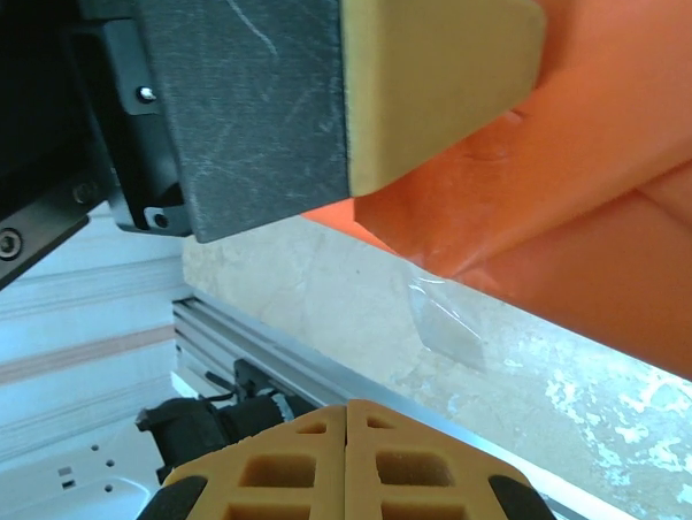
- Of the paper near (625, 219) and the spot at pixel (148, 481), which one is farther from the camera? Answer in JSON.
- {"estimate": "spot at pixel (148, 481)"}
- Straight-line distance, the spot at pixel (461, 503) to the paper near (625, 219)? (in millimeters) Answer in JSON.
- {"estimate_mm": 53}
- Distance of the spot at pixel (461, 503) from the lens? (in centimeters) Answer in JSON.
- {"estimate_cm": 5.9}
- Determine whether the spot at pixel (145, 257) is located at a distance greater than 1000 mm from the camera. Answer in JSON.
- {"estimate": false}
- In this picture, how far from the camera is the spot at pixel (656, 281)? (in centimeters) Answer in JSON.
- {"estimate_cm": 7.4}
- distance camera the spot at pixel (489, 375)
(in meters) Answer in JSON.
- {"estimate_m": 0.283}
